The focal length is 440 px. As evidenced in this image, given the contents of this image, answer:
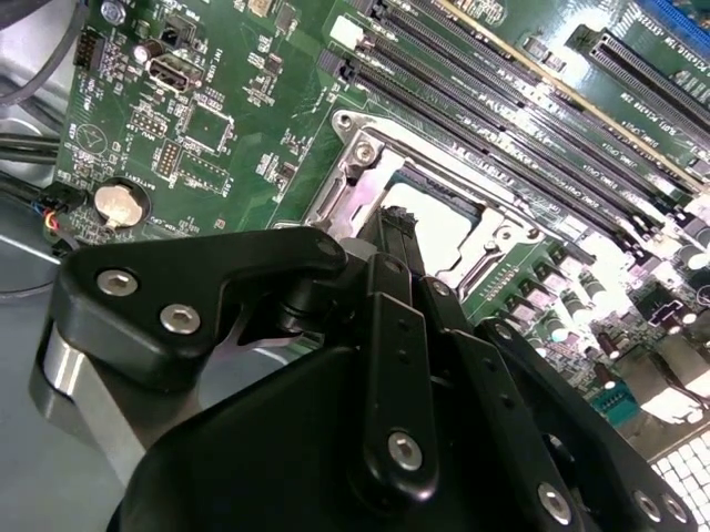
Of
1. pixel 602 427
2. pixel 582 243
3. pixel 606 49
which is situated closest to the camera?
pixel 602 427

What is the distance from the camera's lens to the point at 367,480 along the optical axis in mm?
60

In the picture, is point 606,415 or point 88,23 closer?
point 88,23

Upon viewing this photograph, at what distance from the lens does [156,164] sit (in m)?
0.181

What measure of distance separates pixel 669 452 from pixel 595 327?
0.068 m

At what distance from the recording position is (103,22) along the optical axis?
15.3 cm

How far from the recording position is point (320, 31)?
0.153 meters

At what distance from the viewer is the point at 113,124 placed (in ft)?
0.567

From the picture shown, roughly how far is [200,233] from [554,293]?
6.46 inches

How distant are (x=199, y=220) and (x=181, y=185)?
0.055 ft

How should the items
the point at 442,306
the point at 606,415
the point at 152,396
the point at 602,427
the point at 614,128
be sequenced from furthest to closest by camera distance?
1. the point at 606,415
2. the point at 614,128
3. the point at 442,306
4. the point at 602,427
5. the point at 152,396

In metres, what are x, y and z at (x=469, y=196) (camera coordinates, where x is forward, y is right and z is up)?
(0.179, 0.047, 0.027)

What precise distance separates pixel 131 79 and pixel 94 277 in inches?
4.85

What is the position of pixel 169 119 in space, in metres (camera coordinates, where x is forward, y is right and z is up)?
(0.171, -0.072, 0.057)

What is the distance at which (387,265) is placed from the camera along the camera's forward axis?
119 mm

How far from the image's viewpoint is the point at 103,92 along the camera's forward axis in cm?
16.7

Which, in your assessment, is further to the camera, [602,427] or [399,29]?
[399,29]

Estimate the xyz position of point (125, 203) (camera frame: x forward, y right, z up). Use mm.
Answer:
(184, -96, 25)

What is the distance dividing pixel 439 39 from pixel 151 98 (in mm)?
109

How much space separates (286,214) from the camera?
191mm

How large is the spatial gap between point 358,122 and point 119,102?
9.3 centimetres

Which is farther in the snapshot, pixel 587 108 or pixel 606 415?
pixel 606 415

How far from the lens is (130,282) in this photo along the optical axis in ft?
0.241
